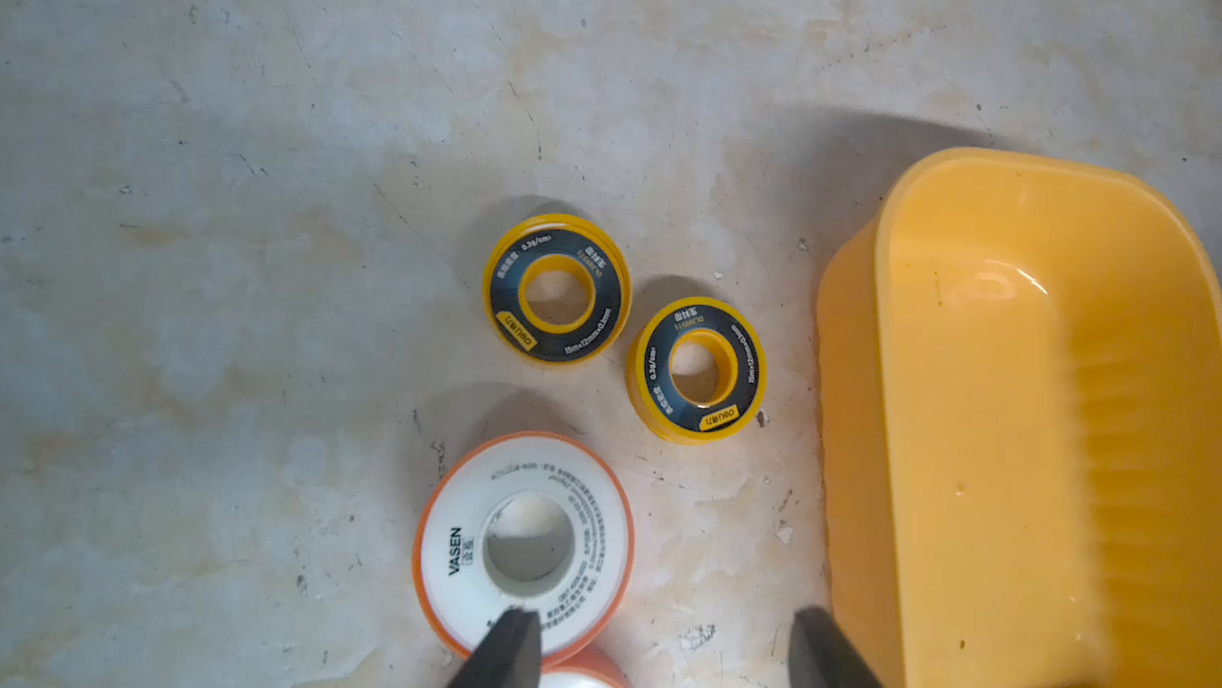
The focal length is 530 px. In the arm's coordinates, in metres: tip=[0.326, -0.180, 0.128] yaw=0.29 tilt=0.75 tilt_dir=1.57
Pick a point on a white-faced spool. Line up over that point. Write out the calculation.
White-faced spool: pixel (527, 548)
Going straight down, the gripper lands at: (609, 556)
Error right in the image ~ -0.028 m
Error up in the image ~ 0.000 m
Image right, in the arm's axes = (cos(yaw), sin(yaw)) = (cos(0.29), sin(0.29)) = (0.958, 0.286)
Image up, in the arm's axes = (-sin(yaw), cos(yaw)) = (-0.286, 0.958)
Move = error right * image right + error up * image up = -0.028 * (0.958, 0.286) + 0.000 * (-0.286, 0.958) = (-0.027, -0.008) m
Target = tip + move = (0.326, -0.180) + (-0.027, -0.008) = (0.299, -0.188) m
Distance to move = sqrt((-0.027)**2 + (-0.008)**2) = 0.028 m
Lined up before moving (within 0.02 m)? 0.028 >= 0.02, so no
